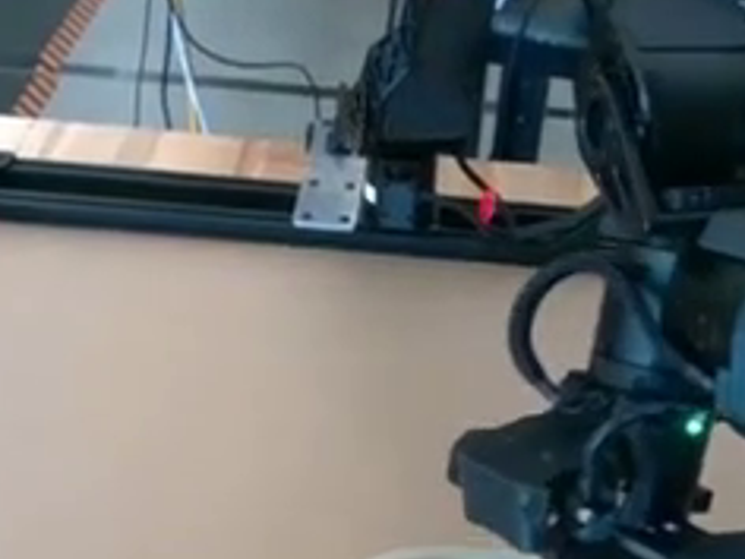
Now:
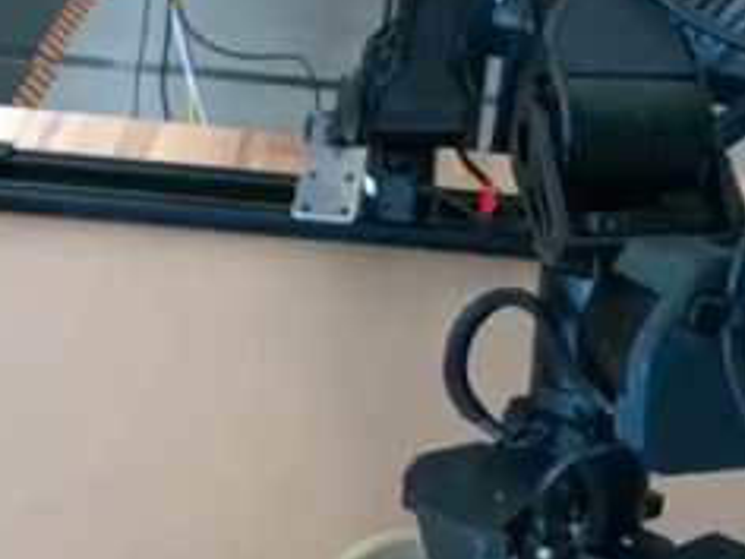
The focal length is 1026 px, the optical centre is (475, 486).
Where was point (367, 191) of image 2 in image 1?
[368, 199]
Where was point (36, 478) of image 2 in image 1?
[38, 487]
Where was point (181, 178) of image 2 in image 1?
[182, 187]
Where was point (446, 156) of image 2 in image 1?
[447, 163]
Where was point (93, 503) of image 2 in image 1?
[95, 512]
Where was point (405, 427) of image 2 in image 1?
[407, 435]
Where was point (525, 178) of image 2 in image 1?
moved
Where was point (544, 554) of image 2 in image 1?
moved
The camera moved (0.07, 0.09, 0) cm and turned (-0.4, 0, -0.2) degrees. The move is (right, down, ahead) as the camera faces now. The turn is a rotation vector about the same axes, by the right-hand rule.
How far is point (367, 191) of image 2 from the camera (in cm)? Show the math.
Same point in image 1: (368, 199)
Lens distortion: small
Corrected for the turn = (368, 199) rotated by (0.4, 0, 0.2) degrees = (369, 191)
Parallax in x = 369 − 367 = 2 px, too small to triangulate
Depth ≈ 88.3 cm
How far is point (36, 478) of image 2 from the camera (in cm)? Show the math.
Same point in image 1: (38, 487)
Lens distortion: small
Corrected for the turn = (38, 487) rotated by (0.4, 0, 0.2) degrees = (38, 478)
Parallax in x = 38 − 36 = 2 px, too small to triangulate
Depth ≈ 62.5 cm
